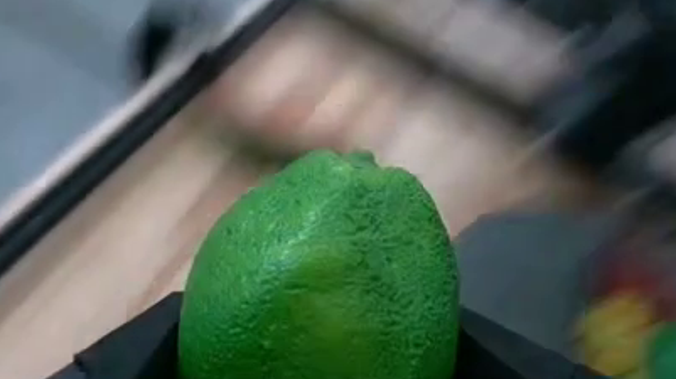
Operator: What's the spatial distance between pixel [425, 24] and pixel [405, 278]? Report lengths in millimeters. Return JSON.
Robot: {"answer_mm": 613}
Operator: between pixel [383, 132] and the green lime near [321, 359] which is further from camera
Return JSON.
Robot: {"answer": "pixel [383, 132]"}
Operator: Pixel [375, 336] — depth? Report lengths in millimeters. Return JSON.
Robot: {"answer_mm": 78}
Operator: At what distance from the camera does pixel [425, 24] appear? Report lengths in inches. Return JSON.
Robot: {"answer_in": 25.7}
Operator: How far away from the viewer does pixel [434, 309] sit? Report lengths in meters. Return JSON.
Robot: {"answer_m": 0.083}
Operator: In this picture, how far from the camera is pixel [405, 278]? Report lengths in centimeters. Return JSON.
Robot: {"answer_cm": 8.1}
